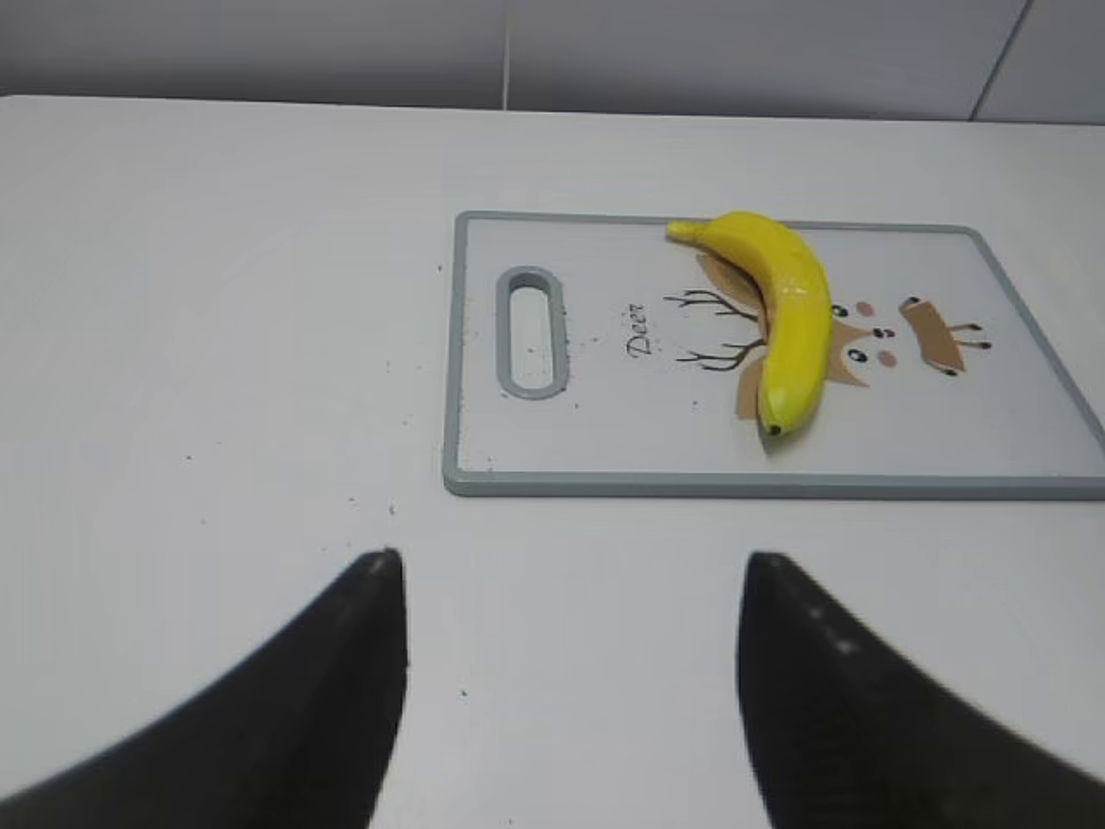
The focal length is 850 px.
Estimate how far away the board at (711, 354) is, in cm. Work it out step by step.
Actual size ≈ 36.0 cm
Opposite edges: (450, 353), (1058, 357)
Apparent size = √((1058 - 450)² + (357 - 353)²) = 608 px
Distance = focal length · actual size / apparent size = 850 · 36.0 / 608 = 50.3 cm
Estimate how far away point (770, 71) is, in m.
0.666
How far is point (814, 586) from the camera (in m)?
0.108
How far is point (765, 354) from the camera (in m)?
0.490
